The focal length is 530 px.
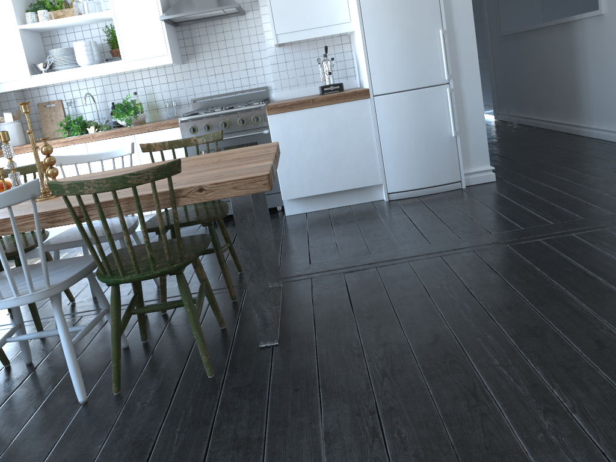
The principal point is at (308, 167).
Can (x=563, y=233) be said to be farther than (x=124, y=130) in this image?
No

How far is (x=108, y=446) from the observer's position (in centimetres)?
166

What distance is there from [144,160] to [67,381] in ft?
7.97

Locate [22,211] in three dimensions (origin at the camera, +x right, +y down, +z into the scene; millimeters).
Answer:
(-1063, 162, 1972)

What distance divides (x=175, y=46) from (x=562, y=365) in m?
3.86

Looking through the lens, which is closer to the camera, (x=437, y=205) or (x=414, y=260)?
(x=414, y=260)

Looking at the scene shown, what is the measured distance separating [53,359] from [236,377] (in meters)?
0.96

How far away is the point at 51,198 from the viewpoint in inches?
86.4

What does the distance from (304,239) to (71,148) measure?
217 centimetres

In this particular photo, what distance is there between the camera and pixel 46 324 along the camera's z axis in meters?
2.76

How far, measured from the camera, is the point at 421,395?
1651 millimetres

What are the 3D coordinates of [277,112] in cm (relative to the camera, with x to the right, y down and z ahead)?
(-23, -41, 397)

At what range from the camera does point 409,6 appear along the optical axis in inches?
151

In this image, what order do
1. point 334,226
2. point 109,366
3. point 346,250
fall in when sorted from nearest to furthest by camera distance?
point 109,366 → point 346,250 → point 334,226

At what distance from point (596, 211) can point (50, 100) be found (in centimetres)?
440

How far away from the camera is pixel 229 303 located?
8.63 ft

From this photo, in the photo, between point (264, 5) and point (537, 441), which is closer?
point (537, 441)

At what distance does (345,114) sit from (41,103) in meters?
2.77

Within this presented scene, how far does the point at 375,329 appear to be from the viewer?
213cm

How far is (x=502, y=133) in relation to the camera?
6.33 m

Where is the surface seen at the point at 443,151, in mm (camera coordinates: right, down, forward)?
(1031, -126, 4024)

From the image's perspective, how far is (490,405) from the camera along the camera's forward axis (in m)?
1.55

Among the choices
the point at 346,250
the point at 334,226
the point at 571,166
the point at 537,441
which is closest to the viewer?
the point at 537,441
